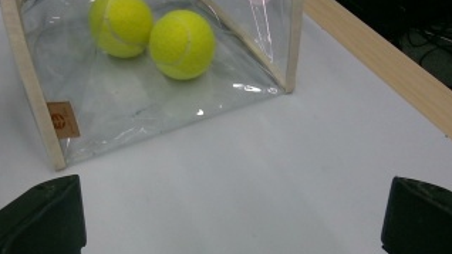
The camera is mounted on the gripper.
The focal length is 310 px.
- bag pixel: (120,104)
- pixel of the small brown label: (63,119)
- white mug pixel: Not visible.
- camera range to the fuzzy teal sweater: Not found.
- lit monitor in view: NO.
